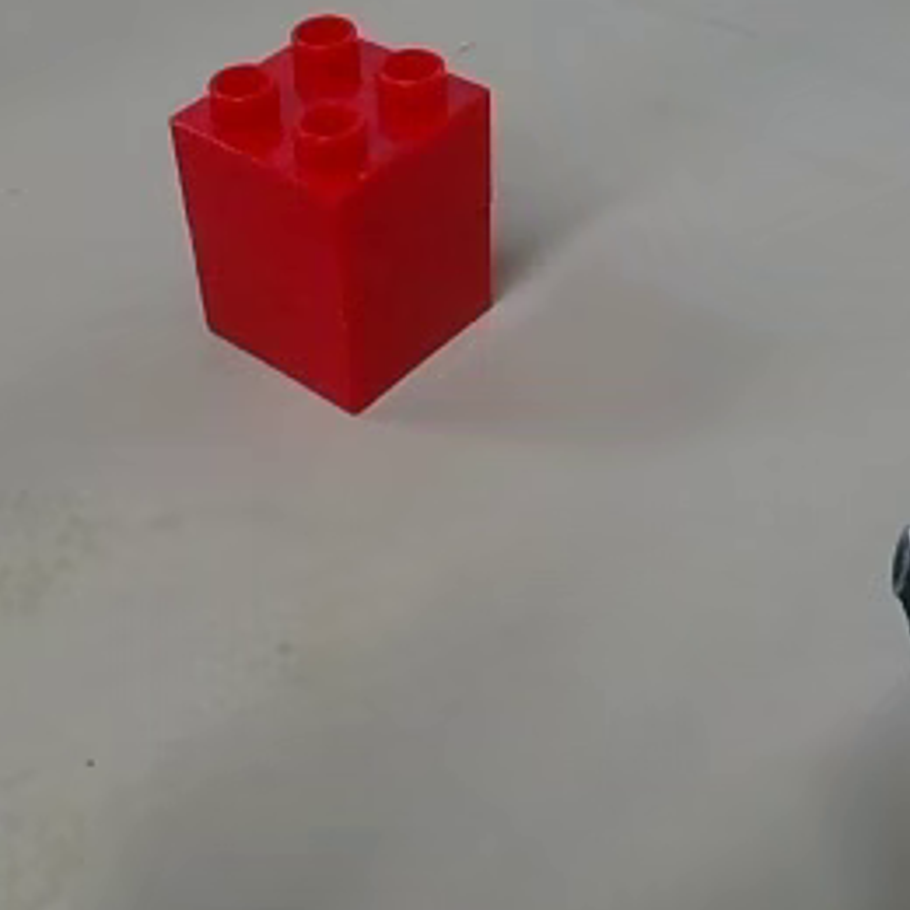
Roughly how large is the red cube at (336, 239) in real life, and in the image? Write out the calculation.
Actual size ≈ 5.5 cm
Opposite edges: (325, 15), (345, 406)
Apparent size = sqrt((345 - 325)^2 + (406 - 15)^2) = 392 px
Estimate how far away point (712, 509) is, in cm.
17.4
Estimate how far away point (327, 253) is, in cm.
17.8
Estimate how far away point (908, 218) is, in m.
0.212
